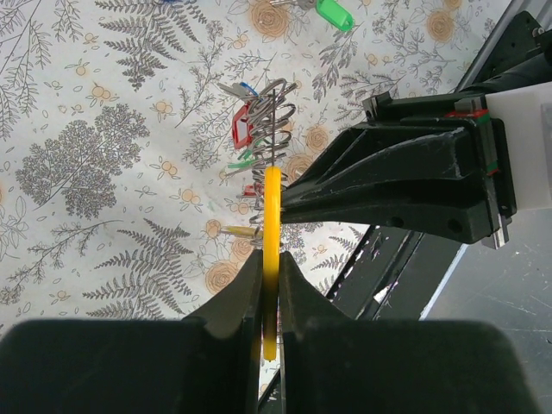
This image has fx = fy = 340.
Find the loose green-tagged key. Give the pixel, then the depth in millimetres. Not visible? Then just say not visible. column 334, row 14, 379 mm
